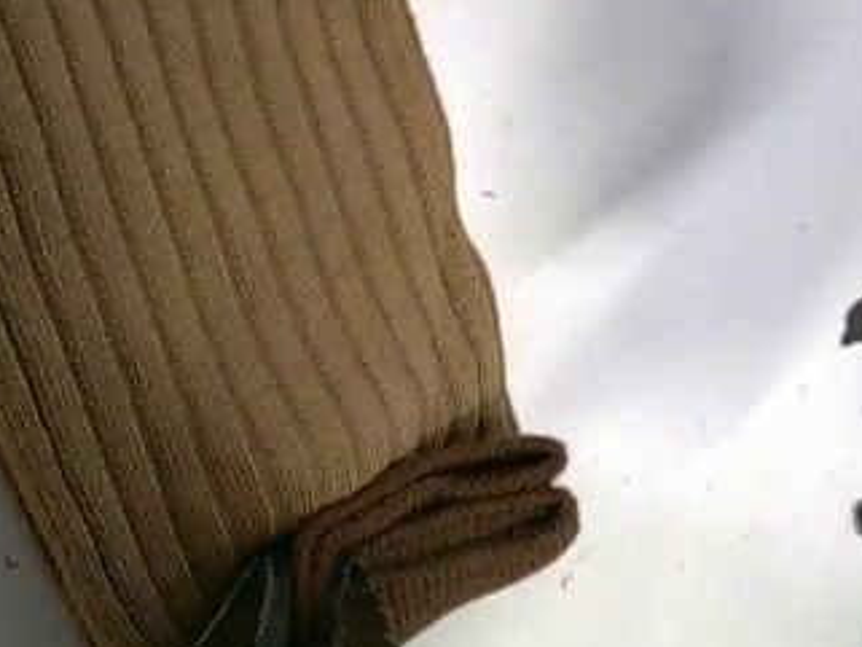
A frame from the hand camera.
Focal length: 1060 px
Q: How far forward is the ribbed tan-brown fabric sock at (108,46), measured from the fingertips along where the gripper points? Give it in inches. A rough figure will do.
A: 1
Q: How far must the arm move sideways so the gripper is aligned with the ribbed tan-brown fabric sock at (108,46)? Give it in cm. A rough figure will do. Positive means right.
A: -2
